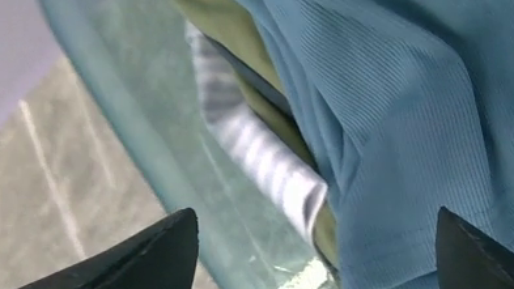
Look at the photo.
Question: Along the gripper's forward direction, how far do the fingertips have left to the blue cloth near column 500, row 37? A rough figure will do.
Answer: about 6 cm

